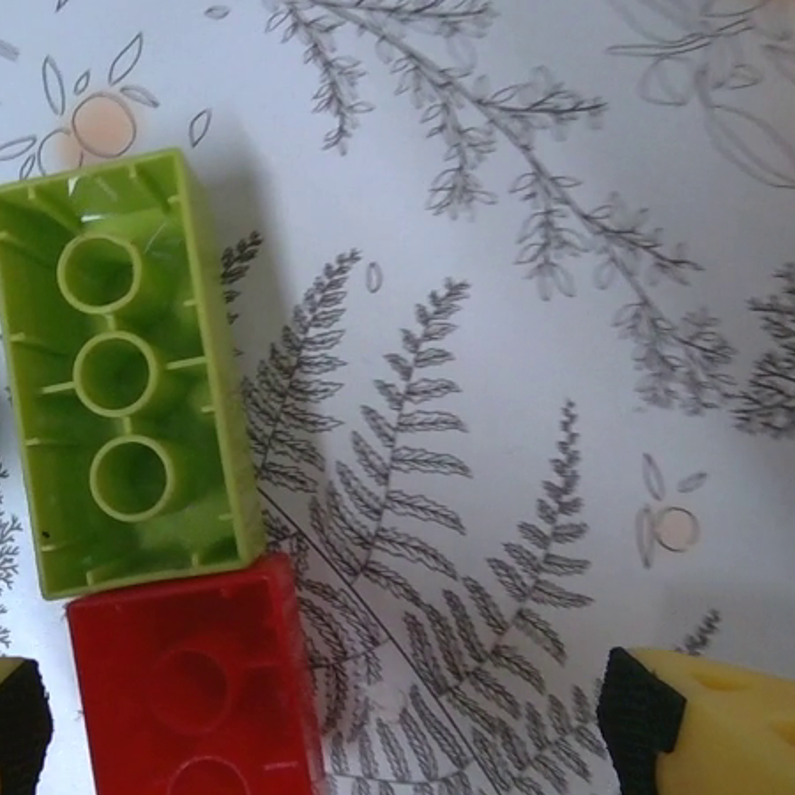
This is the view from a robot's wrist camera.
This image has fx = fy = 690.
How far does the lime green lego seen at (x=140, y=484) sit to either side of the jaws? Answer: Left: 2.9 centimeters
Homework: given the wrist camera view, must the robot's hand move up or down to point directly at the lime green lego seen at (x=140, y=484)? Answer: Up
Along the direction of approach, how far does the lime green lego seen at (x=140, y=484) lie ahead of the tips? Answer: 2.7 centimeters
